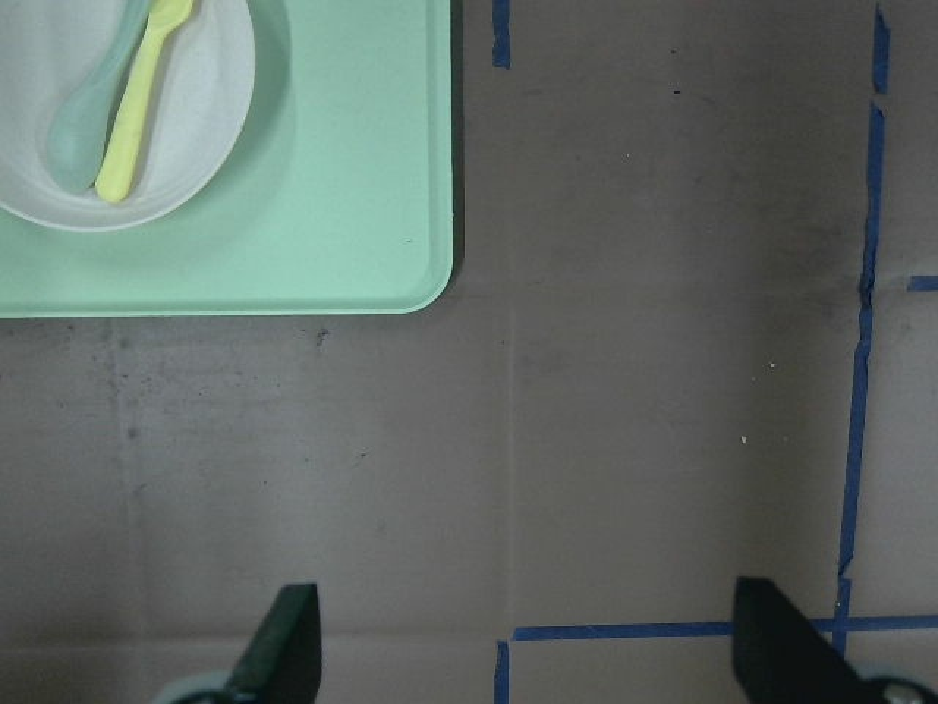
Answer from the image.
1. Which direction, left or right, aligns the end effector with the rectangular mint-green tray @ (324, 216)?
left
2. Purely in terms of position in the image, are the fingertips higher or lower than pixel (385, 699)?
higher
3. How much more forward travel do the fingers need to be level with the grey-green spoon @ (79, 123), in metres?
about 0.266 m
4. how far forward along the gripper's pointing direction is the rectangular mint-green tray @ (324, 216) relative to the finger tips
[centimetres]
about 27.8 cm
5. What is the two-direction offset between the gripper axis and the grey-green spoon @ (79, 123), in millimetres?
248 mm to the left and 166 mm up
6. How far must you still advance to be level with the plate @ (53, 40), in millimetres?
about 268 mm
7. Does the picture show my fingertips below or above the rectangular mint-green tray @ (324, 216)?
below
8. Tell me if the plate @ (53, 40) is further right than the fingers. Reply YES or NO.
NO
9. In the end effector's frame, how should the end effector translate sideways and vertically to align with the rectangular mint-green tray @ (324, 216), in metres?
0.105 m to the left and 0.112 m up
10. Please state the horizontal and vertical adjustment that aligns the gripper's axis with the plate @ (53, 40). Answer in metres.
0.263 m to the left and 0.215 m up
